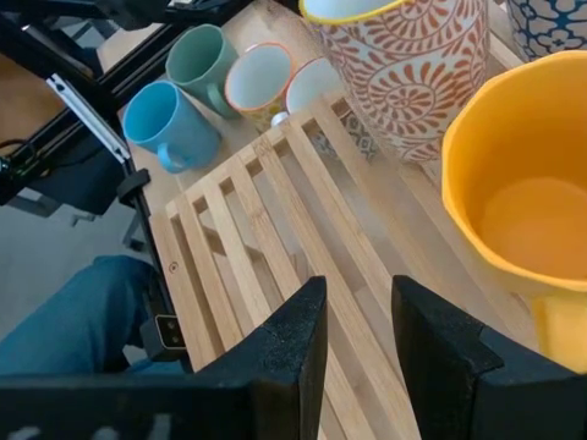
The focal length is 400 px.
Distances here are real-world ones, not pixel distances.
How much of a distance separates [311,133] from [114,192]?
1.043 metres

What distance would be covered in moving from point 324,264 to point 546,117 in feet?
0.497

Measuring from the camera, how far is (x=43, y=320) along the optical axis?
77.8 cm

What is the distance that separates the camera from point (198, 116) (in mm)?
523

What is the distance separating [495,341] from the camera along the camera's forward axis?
0.064 metres

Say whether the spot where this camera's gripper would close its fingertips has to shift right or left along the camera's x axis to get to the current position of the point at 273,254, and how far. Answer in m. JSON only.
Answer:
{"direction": "left", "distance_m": 0.033}

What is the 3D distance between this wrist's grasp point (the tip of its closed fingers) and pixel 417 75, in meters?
0.109

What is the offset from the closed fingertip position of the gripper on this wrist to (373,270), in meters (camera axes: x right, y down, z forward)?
(0.031, 0.013, 0.137)

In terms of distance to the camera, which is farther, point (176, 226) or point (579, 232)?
point (176, 226)

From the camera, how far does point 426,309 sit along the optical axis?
0.260 ft

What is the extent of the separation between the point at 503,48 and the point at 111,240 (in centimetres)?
184.2

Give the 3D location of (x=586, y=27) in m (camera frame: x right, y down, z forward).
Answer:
(0.147, -0.097, 0.185)

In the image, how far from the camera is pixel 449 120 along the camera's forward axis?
196 mm

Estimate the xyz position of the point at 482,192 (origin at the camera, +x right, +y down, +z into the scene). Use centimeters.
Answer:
(9.9, -1.4, 19.9)

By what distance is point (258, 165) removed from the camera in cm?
31.3

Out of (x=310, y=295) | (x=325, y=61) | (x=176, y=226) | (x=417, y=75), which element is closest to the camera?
(x=310, y=295)

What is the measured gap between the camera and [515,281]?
0.435 feet

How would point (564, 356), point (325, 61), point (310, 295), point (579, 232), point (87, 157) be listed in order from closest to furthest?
point (310, 295)
point (564, 356)
point (579, 232)
point (325, 61)
point (87, 157)

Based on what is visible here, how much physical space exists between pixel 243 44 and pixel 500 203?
0.514m

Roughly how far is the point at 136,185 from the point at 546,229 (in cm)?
54.9

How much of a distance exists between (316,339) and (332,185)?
8.20 inches

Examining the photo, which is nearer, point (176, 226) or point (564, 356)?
point (564, 356)

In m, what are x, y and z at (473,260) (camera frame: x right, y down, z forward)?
(0.105, 0.024, 0.220)

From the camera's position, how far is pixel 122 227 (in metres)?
1.814

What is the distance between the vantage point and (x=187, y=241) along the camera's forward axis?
323mm

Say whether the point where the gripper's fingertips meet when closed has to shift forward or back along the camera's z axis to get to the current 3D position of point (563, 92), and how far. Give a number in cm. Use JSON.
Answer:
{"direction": "forward", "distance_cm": 4.0}

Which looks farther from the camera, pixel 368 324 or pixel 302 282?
pixel 302 282
